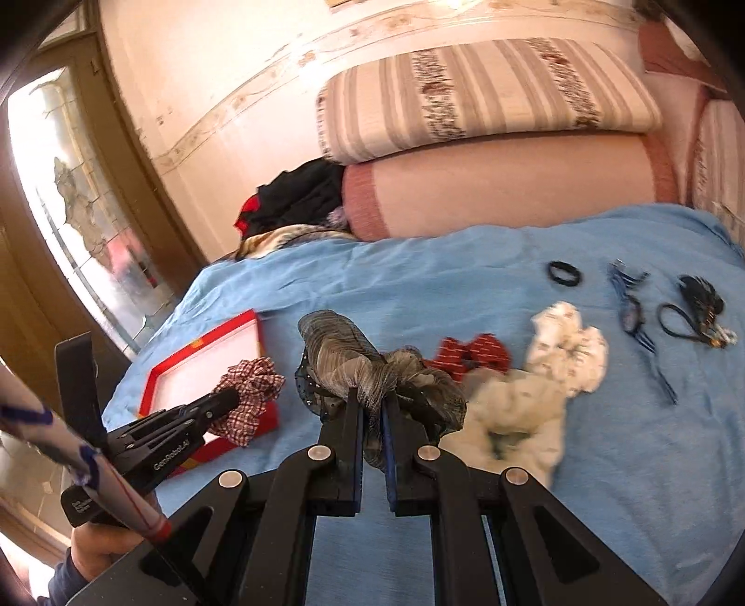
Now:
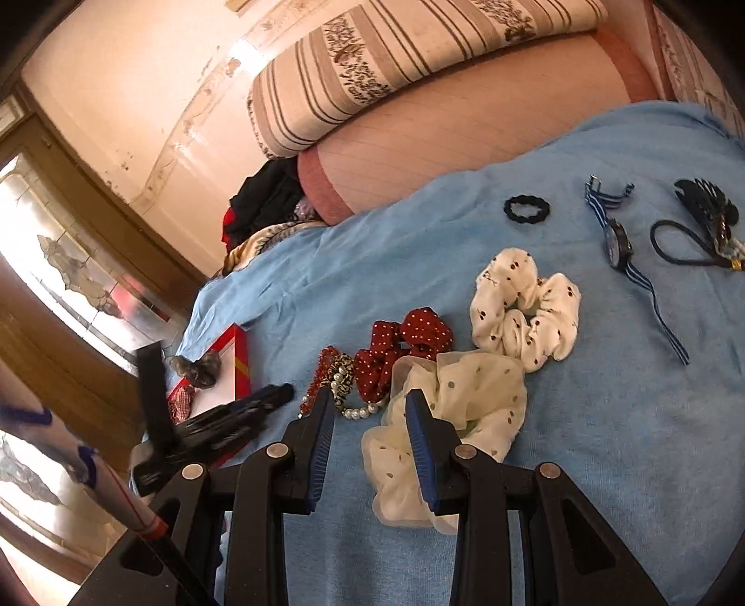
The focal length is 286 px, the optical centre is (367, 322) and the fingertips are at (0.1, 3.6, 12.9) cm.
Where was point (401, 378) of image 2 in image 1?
[470, 387]
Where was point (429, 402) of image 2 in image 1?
[504, 407]
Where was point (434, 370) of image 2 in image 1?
[507, 383]
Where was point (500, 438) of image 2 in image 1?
[557, 440]
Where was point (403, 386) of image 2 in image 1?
[473, 394]
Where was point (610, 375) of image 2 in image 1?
[621, 407]
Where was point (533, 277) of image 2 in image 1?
[576, 326]
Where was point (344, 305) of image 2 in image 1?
[388, 317]
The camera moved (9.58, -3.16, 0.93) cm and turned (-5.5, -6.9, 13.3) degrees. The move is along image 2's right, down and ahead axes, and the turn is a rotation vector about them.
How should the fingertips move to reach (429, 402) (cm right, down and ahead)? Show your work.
In image 1: (504, 407)
Lens distortion: too large to triangulate
Estimated depth ≈ 17.1 cm
Right of the camera ≈ 3.8 cm
Down from the camera ≈ 5.0 cm
From the fingertips = (right, down, depth) - fingertips = (3.8, 5.0, 17.1) - (0.1, 3.6, 12.9) = (3.7, 1.4, 4.2) cm
Between the fingers? no
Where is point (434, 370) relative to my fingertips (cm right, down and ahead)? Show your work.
In image 1: (507, 383)
Lens distortion: too large to triangulate
Estimated depth ≈ 18.0 cm
Right of the camera ≈ 4.3 cm
Down from the camera ≈ 3.2 cm
From the fingertips = (right, down, depth) - fingertips = (4.3, 3.2, 18.0) - (0.1, 3.6, 12.9) = (4.2, -0.4, 5.1) cm
Between the fingers? no
